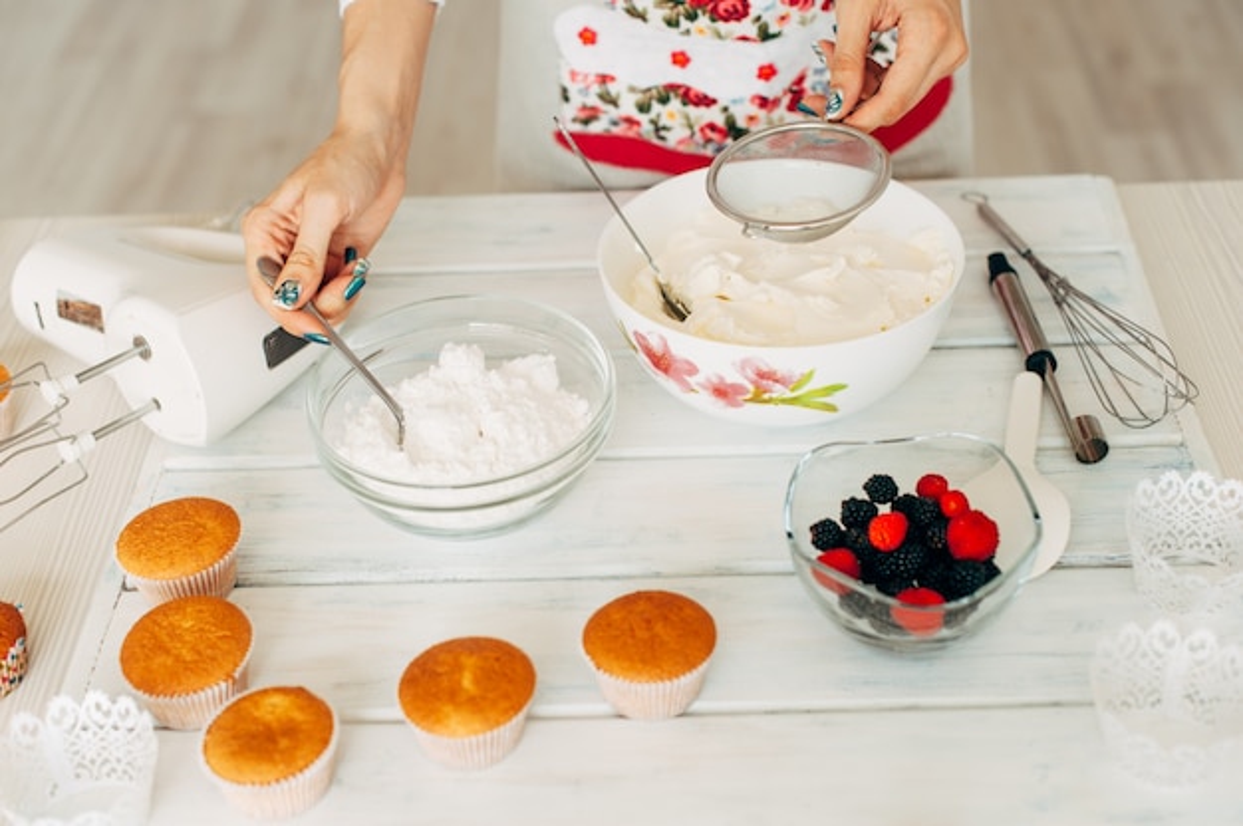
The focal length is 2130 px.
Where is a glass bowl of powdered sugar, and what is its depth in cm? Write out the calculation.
Location: (463, 412)
Edge pixels: (316, 439), (614, 384)
Size in pixels = √((614 - 316)² + (439 - 384)²) = 303 px
Real size ≈ 18.1 cm
Distance = focal length × real size / size in pixels = 2130 × 18.1 / 303 = 127.2 cm
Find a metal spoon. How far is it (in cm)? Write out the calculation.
Location: (660, 280)
Edge pixels: (556, 118), (684, 320)
Size in pixels = √((684 - 556)² + (320 - 118)²) = 239 px
Real size ≈ 14.8 cm
Distance = focal length × real size / size in pixels = 2130 × 14.8 / 239 = 131.9 cm
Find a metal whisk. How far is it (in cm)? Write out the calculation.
Location: (1106, 342)
Edge pixels: (969, 193), (1170, 412)
Size in pixels = √((1170 - 969)² + (412 - 193)²) = 297 px
Real size ≈ 18.9 cm
Distance = focal length × real size / size in pixels = 2130 × 18.9 / 297 = 135.5 cm
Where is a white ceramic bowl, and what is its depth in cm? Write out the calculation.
Location: (769, 366)
Edge pixels: (610, 302), (932, 342)
Size in pixels = √((932 - 610)² + (342 - 302)²) = 324 px
Real size ≈ 19.4 cm
Distance = focal length × real size / size in pixels = 2130 × 19.4 / 324 = 127.5 cm
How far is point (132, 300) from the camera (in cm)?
131.5
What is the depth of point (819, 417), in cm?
130.0
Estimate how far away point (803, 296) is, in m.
1.286
